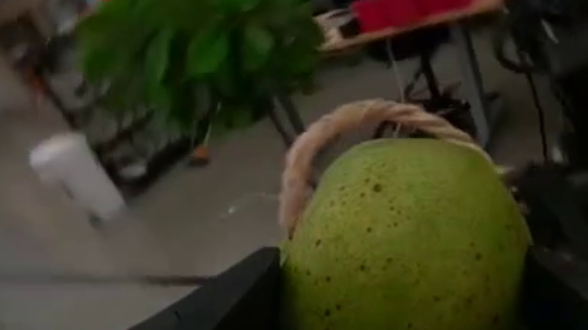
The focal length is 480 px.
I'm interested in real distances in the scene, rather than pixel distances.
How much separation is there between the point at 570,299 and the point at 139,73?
39.7 centimetres

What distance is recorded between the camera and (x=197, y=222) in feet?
10.470

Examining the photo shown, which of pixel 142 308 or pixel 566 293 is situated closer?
pixel 566 293

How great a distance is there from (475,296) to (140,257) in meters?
3.209

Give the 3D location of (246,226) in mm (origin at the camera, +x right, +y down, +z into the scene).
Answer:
(-267, 363, 2862)

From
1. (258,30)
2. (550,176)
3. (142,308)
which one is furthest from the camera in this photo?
(142,308)

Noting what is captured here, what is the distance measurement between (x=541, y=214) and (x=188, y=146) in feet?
14.553

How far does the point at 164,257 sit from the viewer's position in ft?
9.731

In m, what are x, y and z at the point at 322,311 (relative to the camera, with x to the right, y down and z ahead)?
(0.006, 0.029, 0.094)

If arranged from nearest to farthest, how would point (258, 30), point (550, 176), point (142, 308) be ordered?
1. point (550, 176)
2. point (258, 30)
3. point (142, 308)

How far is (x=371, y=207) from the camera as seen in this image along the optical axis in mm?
97

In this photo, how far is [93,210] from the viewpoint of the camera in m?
4.021

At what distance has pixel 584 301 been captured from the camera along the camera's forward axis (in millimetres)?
72

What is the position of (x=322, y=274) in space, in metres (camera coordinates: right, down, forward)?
(0.006, 0.022, 0.095)

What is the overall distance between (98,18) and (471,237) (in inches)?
16.13

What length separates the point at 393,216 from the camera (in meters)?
0.094

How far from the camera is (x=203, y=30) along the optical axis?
0.380 meters

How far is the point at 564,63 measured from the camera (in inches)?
10.96

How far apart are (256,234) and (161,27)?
240.4cm

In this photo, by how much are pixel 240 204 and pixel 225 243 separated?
1.371 feet

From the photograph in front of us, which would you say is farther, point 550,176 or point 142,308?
point 142,308

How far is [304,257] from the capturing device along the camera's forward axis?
0.100 metres

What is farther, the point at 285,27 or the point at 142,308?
the point at 142,308
